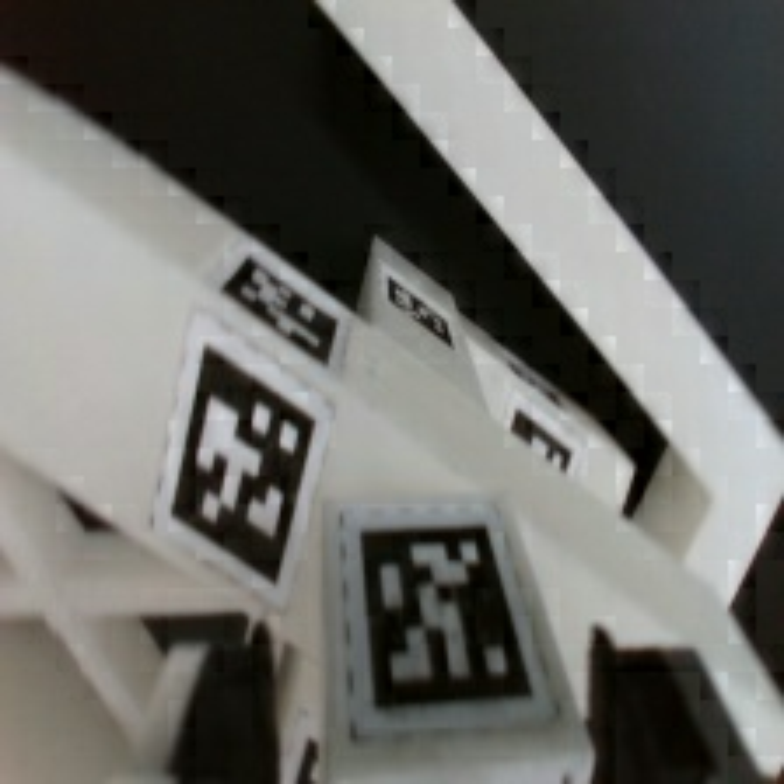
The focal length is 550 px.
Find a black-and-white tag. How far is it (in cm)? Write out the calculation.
Location: (246, 446)
Edges: (170, 446), (318, 475)
Size in pixels = √((318 - 170)² + (475 - 446)²) = 151 px
Real size ≈ 2.6 cm
Depth = focal length × real size / size in pixels = 550 × 2.6 / 151 = 9.5 cm
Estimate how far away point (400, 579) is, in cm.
8.0
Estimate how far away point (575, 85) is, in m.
0.184
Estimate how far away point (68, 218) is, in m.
0.090
